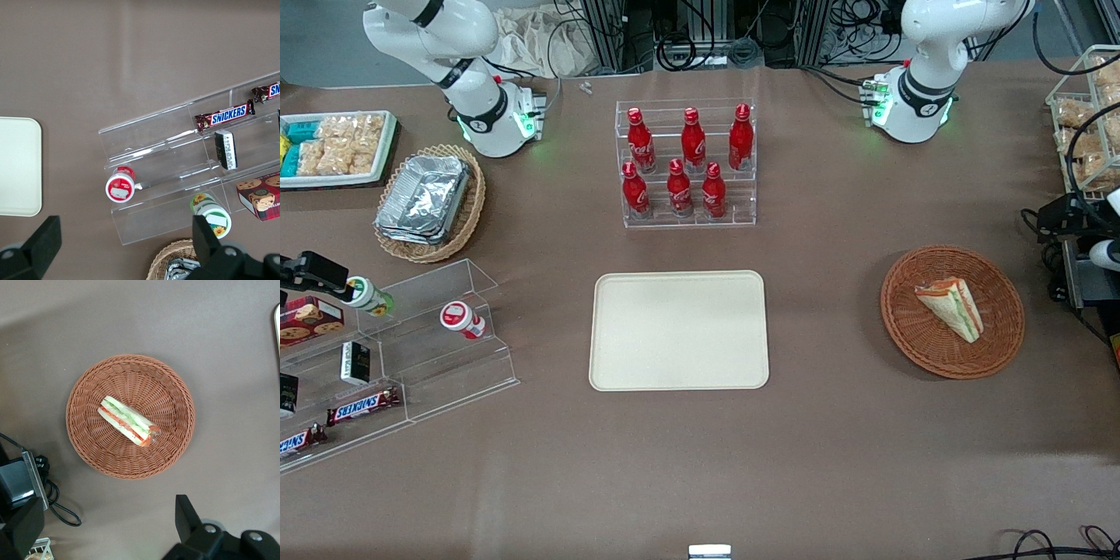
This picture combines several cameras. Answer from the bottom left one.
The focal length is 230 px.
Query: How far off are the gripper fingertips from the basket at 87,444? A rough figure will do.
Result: Approximately 40 cm.
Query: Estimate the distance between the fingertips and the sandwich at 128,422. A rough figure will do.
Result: Approximately 31 cm.
